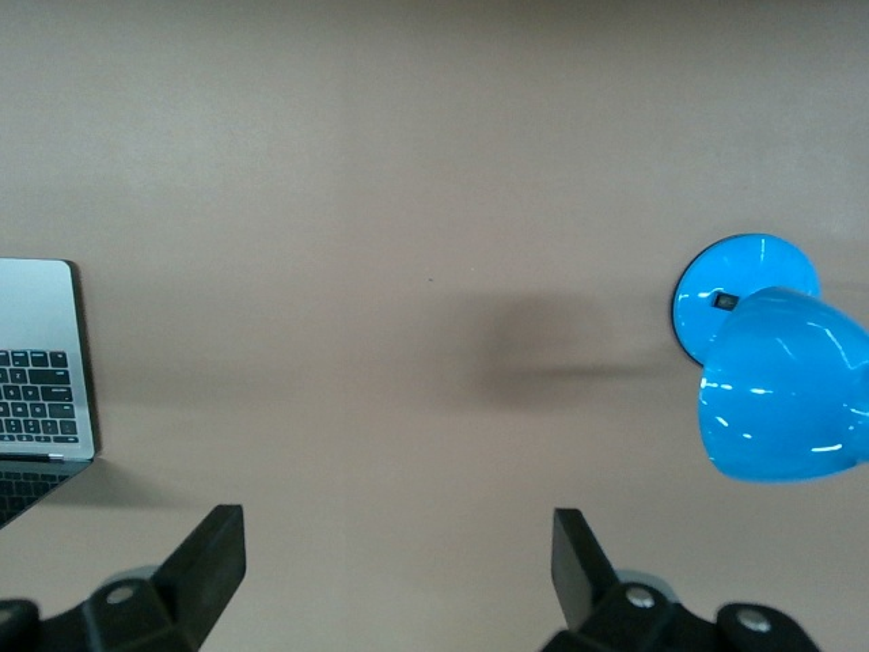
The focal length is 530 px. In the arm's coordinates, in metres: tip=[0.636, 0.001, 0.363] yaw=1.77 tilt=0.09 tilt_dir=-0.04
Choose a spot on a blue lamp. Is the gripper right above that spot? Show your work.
Blue lamp: pixel (767, 374)
Spot straight below the gripper: (430, 314)
Error right in the image ≈ 0.189 m
Error up in the image ≈ 0.008 m (measured in the arm's xy plane; from this camera angle, the point appears below the landing spot)
Image right, in the arm's axes = (cos(yaw), sin(yaw)) = (cos(1.77), sin(1.77)) = (-0.198, 0.980)
Image up, in the arm's axes = (-sin(yaw), cos(yaw)) = (-0.980, -0.198)
Move = error right × image right + error up × image up = 0.189 × (-0.198, 0.980) + 0.008 × (-0.980, -0.198) = (-0.045, 0.184) m
New position = tip + move = (0.636, 0.001) + (-0.045, 0.184) = (0.591, 0.185) m
Distance to move = √((-0.045)² + 0.184²) = 0.189 m
Lined up (within 0.02 m)? 0.189 ≥ 0.02, so no
